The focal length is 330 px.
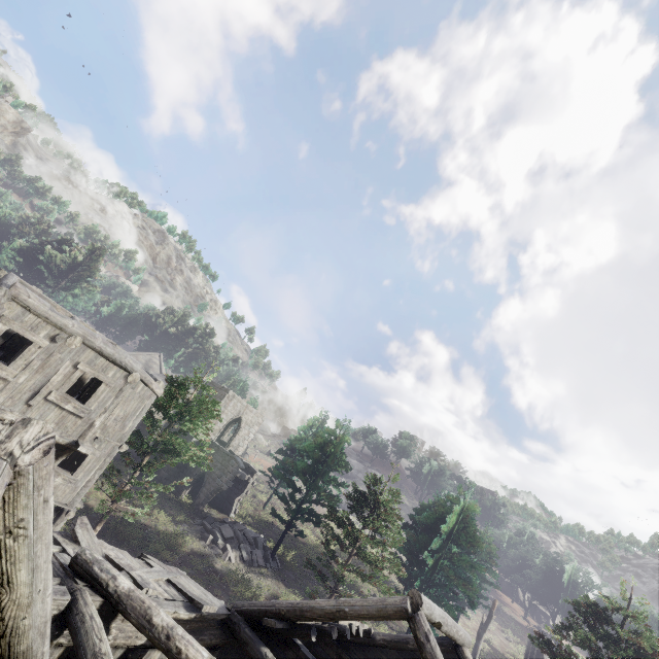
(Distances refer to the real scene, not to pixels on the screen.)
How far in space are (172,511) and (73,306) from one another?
47.1 meters

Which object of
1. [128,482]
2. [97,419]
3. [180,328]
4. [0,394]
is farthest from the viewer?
[180,328]

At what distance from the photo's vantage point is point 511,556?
6812cm

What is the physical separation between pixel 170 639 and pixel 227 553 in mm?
17289

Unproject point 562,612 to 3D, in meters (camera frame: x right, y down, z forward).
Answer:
(35.35, 42.84, 49.94)

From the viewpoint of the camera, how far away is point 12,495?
2057 mm

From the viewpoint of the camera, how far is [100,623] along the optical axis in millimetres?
5785

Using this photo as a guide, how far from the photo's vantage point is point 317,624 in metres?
9.23

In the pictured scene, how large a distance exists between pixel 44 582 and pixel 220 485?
26.5 m

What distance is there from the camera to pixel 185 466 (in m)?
29.6

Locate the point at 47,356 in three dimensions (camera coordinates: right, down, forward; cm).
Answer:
(-885, 86, 1035)

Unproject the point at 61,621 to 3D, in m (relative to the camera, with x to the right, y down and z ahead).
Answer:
(-4.88, 5.31, 5.99)

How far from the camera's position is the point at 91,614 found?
19.3ft

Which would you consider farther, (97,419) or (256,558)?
(256,558)

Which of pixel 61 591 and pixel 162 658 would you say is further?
pixel 162 658

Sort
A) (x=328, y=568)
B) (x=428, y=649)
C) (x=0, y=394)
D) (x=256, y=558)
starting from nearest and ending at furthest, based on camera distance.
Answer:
(x=428, y=649)
(x=0, y=394)
(x=328, y=568)
(x=256, y=558)

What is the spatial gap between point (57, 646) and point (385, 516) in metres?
16.1

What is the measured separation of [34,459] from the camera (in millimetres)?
2061

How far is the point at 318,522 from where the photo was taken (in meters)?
25.5

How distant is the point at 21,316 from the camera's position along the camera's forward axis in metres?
9.80

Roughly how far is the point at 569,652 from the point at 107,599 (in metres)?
24.0

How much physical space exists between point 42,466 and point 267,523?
113 ft

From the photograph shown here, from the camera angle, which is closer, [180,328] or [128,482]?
[128,482]
